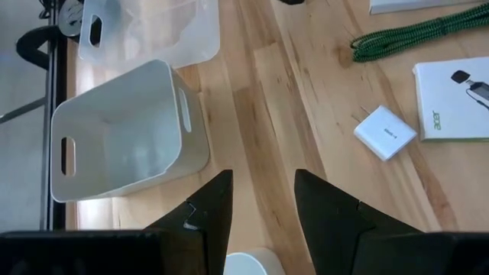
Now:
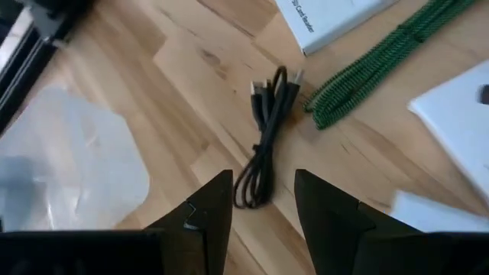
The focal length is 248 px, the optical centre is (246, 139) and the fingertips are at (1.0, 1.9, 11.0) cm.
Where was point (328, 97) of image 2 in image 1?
[368, 43]
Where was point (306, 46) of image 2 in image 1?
[374, 5]
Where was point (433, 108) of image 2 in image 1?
[425, 72]
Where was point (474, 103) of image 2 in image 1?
[449, 79]
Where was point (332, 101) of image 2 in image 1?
[369, 47]
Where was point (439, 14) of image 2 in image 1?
[467, 20]
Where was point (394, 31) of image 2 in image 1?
[432, 20]
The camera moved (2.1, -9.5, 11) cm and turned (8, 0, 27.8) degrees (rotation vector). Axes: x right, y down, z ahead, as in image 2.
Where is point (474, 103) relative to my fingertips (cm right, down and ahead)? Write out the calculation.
In image 1: (449, 79)
Lens distortion: small
With the camera's turn undone = (449, 79) rotated by (-8, 0, -27.8) degrees = (398, 31)
Disparity in x = 398 - 474 = -76 px
Pixels from centre = 398 - 246 = 152 px
Depth = (focal length * move right - pixels from centre * move ahead) / disparity = (248 * 2.1 - 152 * 11) / (-76) = (520.8 - 1672) / (-76) = -1151.2 / (-76) = 15.1 cm
Right of the camera = (x - centre x) * depth / focal length = (474 - 246) * 15.1 / 248 = 13.9 cm
Down from the camera = (y - centre y) * depth / focal length = (103 - 139) * 15.1 / 248 = -2.2 cm
From the fingertips = (right, down, depth) - fingertips = (13.9, -2.2, 15.1) - (1.0, 1.9, 11.0) = (12.9, -4.1, 4.1) cm
Would closing now pinch that exact spot? no
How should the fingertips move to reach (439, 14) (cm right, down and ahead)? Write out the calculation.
In image 1: (467, 20)
Lens distortion: small
With the camera's turn undone = (467, 20) rotated by (-8, 0, -27.8) degrees = (383, -21)
Disparity in x = 383 - 439 = -56 px
Pixels from centre = 383 - 246 = 137 px
Depth = (focal length * move right - pixels from centre * move ahead) / disparity = (248 * 2.1 - 137 * 11) / (-56) = (520.8 - 1507) / (-56) = -986.2 / (-56) = 17.6 cm
Right of the camera ≈ 13.9 cm
Down from the camera ≈ -9.0 cm
From the fingertips = (right, down, depth) - fingertips = (13.9, -9.0, 17.6) - (1.0, 1.9, 11.0) = (12.9, -10.9, 6.6) cm
Would closing now pinch that exact spot? no
